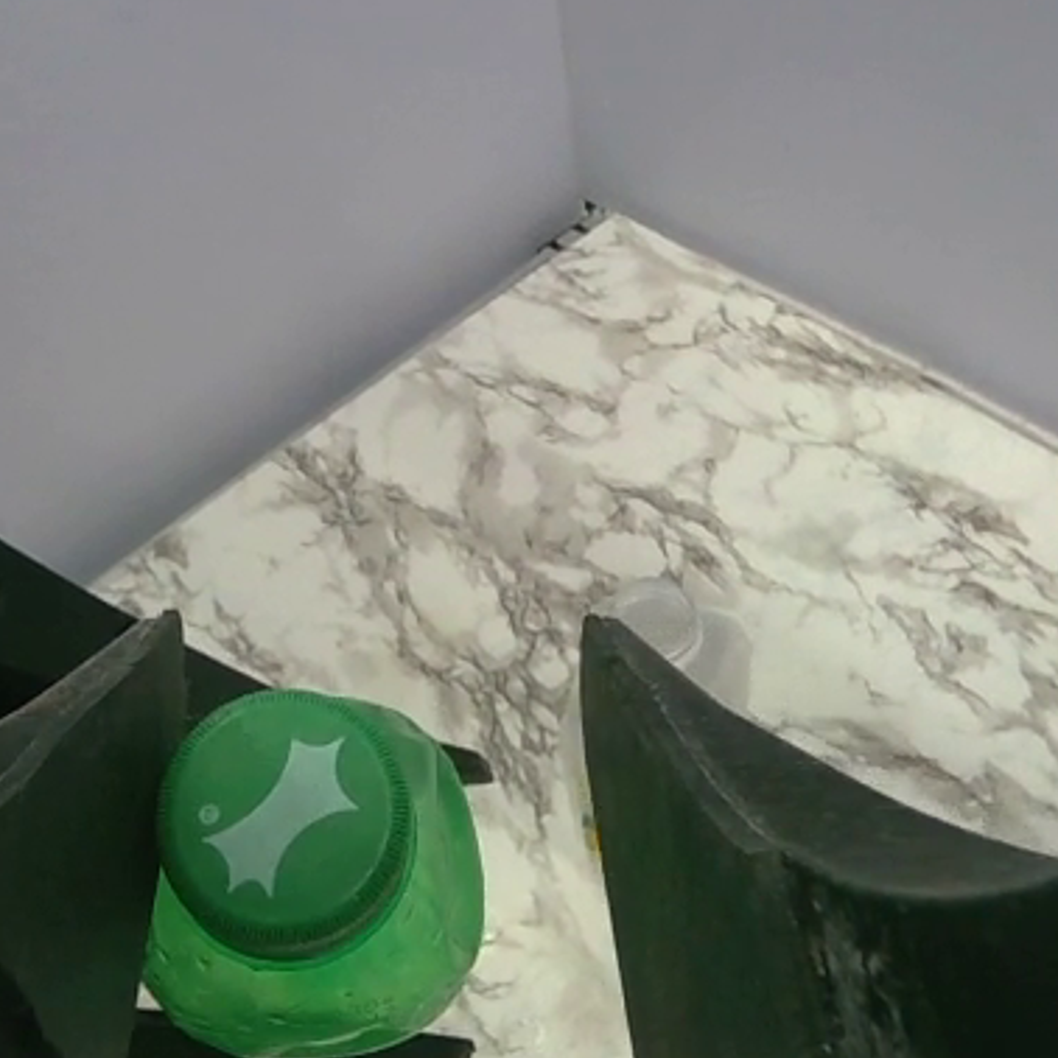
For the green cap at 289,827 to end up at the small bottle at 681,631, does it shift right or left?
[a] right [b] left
a
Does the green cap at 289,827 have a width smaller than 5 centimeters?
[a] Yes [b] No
a
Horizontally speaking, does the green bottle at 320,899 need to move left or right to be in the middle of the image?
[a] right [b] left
a
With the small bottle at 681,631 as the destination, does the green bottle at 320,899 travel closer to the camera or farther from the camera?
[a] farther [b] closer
a
